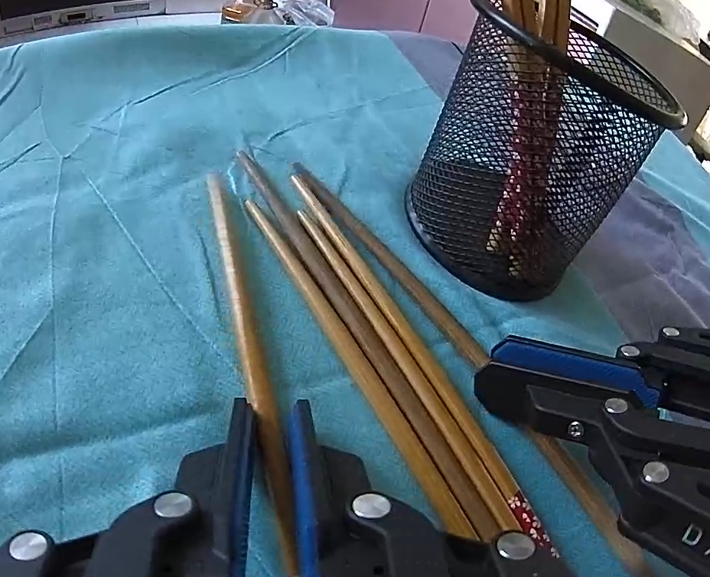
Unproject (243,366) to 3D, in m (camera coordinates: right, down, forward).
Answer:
(-0.032, 0.023, 0.135)

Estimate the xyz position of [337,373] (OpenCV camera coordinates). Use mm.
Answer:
(-5, 26, 143)

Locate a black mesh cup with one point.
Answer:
[540,147]

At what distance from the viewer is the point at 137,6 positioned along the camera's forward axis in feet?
5.880

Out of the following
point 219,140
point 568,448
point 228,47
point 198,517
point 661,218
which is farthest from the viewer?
point 661,218

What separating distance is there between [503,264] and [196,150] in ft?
0.439

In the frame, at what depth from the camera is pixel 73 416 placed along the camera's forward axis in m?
0.109

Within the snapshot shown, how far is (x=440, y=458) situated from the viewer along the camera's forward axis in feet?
0.436

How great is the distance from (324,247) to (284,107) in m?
0.095

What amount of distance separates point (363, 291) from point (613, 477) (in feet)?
0.335

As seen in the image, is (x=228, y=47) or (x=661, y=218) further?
(x=661, y=218)

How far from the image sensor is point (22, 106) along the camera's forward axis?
0.567ft

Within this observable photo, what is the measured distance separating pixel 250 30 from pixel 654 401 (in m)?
0.277

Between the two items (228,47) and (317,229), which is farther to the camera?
(228,47)

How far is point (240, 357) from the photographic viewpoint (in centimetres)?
13.7

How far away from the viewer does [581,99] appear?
122 mm

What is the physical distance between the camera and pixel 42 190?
15.1cm

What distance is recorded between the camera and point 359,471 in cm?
9.3
